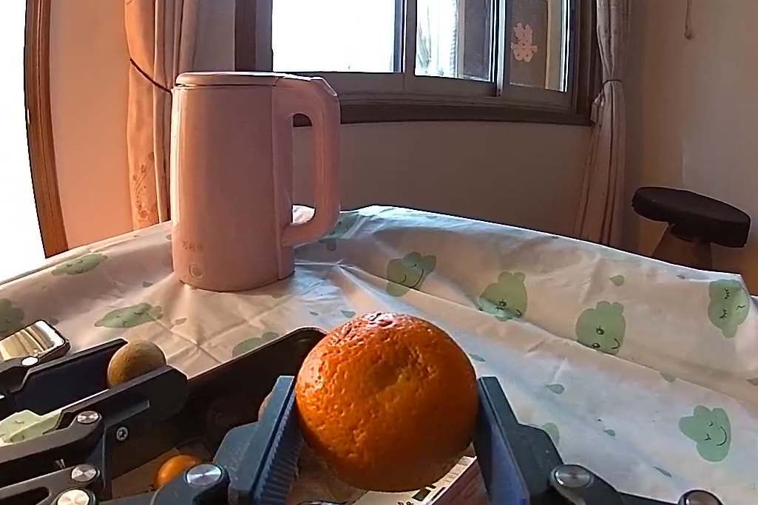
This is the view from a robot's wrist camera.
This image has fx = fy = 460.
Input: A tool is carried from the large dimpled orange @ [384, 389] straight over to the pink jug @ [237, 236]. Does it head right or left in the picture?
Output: Left.
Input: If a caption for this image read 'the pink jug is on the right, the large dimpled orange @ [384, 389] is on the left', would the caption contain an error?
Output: Yes.
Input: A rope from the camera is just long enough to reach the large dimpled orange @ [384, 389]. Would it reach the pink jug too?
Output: No.
